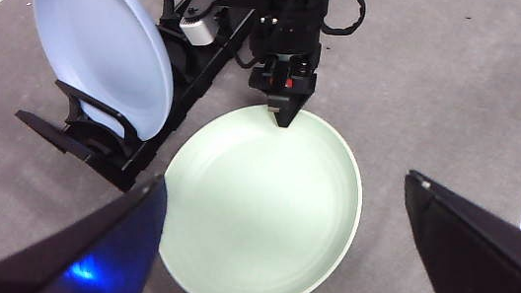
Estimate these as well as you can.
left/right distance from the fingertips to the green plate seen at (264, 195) 2.2 centimetres left.
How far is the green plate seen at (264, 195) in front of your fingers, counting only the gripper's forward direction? Around 26.9 centimetres.
